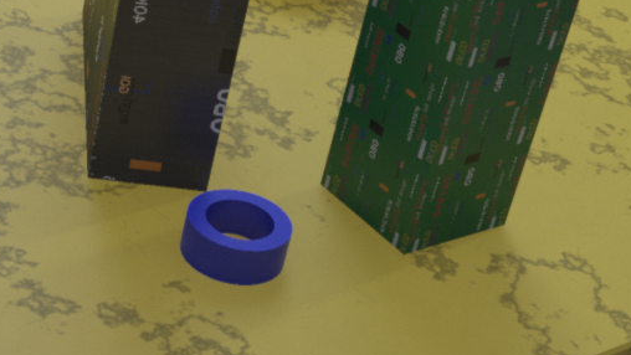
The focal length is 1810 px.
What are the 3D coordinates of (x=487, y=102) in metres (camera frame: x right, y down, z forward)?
(0.078, -0.034, 0.829)

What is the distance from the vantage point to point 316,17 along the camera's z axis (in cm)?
104.6

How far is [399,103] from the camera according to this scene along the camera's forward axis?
0.836 m

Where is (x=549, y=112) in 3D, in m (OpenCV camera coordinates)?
(0.130, -0.036, 1.010)

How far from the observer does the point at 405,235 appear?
0.850 metres

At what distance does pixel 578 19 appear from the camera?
3.681 feet

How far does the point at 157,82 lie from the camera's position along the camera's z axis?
827 millimetres

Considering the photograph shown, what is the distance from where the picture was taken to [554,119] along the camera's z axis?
100.4 cm

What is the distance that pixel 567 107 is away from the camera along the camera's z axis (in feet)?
3.344

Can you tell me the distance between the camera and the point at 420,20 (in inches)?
32.08

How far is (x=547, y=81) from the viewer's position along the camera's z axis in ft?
2.793

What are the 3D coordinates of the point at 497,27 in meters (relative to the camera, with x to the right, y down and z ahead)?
(0.080, -0.066, 0.803)
